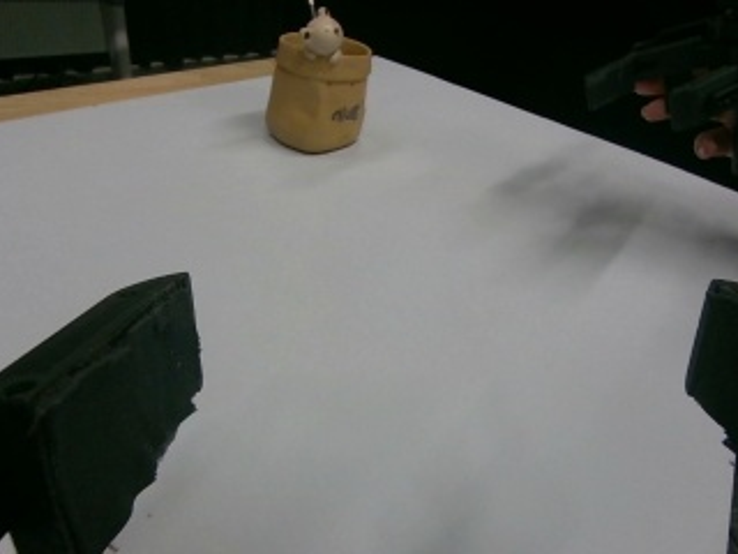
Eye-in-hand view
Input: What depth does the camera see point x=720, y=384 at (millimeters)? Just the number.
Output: 78
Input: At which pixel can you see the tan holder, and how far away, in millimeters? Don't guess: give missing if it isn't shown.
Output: x=319, y=95, 390 millimetres
